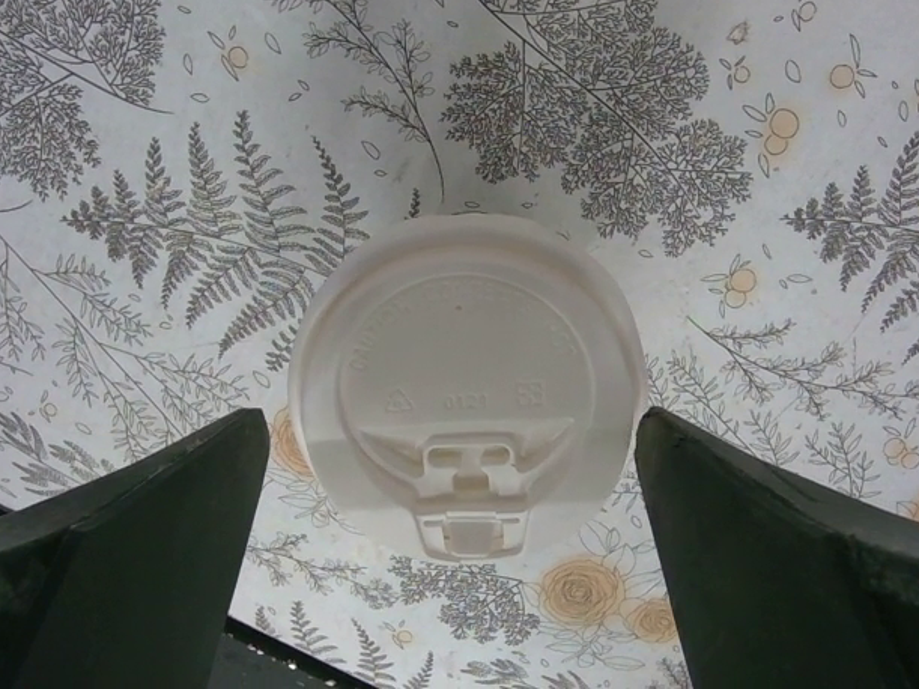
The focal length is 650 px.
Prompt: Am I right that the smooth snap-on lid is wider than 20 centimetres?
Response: No.

